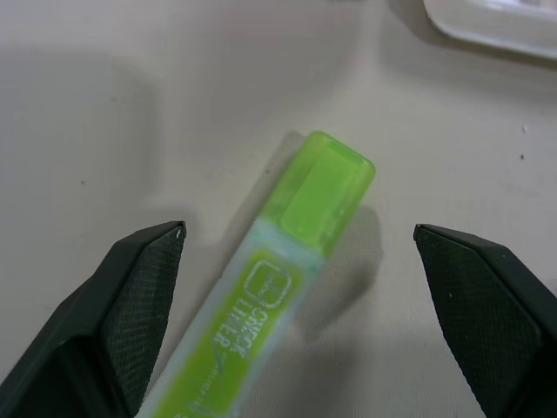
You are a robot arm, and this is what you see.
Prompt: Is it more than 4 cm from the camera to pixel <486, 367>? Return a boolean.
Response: true

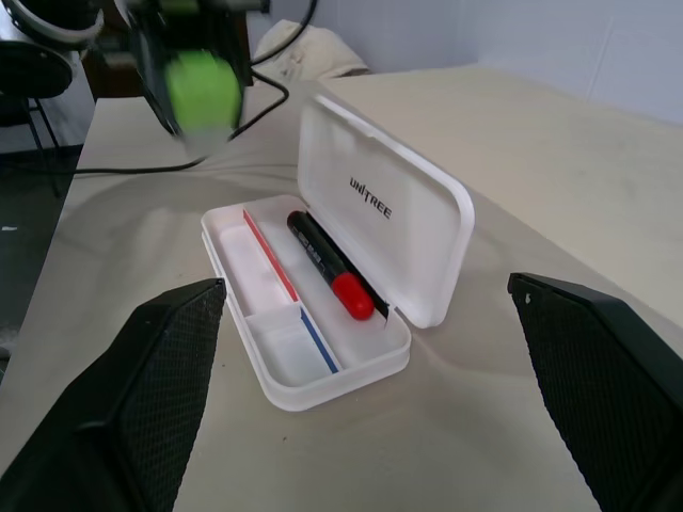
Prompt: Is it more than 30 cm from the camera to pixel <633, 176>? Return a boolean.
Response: true

